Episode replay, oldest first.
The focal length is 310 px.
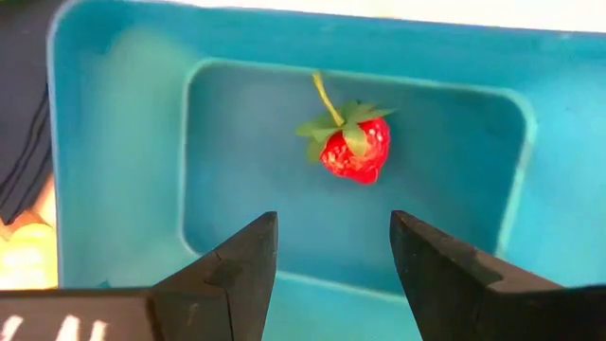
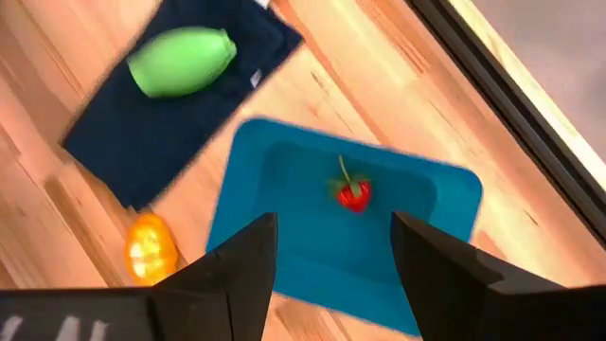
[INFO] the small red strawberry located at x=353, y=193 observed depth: 25.8 centimeters.
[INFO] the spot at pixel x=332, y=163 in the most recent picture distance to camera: 28.8 centimeters.
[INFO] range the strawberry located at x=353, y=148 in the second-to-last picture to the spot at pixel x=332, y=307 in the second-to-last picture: 10.2 centimeters.
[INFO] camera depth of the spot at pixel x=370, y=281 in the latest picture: 28.6 centimeters.
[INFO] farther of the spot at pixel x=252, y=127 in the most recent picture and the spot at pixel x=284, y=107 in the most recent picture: The spot at pixel x=284, y=107 in the most recent picture.
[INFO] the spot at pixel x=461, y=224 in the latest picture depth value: 22.8 centimeters.
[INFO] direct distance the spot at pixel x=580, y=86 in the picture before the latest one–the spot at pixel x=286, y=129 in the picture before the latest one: 11.6 centimeters.
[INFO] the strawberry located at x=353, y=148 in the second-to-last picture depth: 11.7 centimeters.
